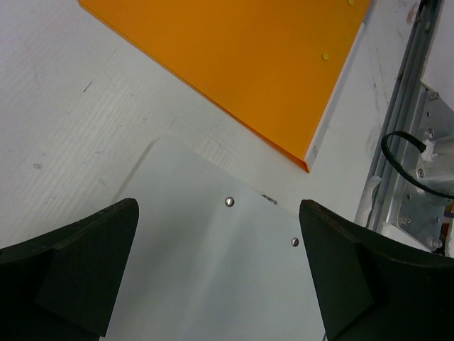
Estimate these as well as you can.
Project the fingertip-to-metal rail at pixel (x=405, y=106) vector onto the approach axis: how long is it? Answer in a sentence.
Depth-wise, along the approach, the metal rail at pixel (x=405, y=106) lies in front of the fingers by 20.7 cm.
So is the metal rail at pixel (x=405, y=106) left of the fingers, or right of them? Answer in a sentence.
The side of the gripper that the metal rail at pixel (x=405, y=106) is on is the right.
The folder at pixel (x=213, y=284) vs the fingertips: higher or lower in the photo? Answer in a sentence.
In the photo, the folder at pixel (x=213, y=284) appears lower than the fingertips.
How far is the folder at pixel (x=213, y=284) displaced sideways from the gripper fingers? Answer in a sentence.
The sideways correction needed to align the end effector with the folder at pixel (x=213, y=284) is 0.6 cm to the left.
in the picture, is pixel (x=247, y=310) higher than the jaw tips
No.
